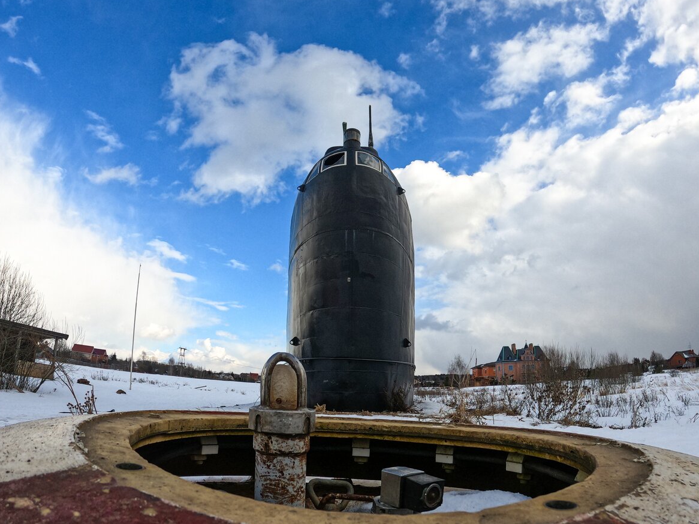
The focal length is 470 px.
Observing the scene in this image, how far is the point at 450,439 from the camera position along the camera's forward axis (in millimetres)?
3793

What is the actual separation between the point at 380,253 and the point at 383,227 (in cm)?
62

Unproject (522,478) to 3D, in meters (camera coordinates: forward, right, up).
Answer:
(3.65, 1.35, -1.69)

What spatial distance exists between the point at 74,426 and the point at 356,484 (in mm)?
3229

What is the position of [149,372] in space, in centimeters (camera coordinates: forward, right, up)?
(6693, -2887, -1586)

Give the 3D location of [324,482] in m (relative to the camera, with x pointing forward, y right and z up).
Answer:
(4.10, -0.22, -1.95)

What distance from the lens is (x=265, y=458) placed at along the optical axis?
9.60ft

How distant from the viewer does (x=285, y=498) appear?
2903 mm

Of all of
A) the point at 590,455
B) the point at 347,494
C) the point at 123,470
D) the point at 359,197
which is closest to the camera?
the point at 123,470

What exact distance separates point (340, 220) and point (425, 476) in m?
6.84

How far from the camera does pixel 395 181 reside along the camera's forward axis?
11.5 m

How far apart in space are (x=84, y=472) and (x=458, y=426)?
9.92ft

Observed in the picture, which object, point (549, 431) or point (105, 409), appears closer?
point (549, 431)

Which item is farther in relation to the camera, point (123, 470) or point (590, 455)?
point (590, 455)

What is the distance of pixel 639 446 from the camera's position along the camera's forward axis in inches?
111

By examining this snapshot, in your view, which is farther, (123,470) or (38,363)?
(38,363)

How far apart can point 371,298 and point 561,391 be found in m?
5.92

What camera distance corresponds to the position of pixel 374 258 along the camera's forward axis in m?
9.40

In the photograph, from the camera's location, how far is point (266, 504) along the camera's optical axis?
1.41 metres

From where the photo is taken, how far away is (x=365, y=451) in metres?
4.18

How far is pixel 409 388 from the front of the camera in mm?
10146

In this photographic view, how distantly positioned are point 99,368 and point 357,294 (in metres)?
52.1

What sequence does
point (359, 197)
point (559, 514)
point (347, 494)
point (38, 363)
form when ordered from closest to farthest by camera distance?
point (559, 514) → point (347, 494) → point (359, 197) → point (38, 363)
